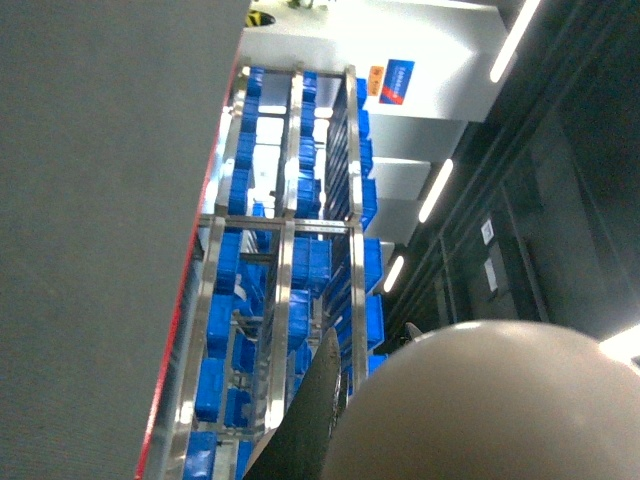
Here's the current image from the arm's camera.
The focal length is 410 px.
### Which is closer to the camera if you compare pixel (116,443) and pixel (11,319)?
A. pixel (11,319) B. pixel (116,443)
A.

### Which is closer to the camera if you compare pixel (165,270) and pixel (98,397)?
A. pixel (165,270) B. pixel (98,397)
B.

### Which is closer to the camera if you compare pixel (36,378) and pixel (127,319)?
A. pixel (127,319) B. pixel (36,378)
B.

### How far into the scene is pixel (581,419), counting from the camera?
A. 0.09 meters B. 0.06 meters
B.

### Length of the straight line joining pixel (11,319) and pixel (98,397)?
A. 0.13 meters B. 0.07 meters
A.

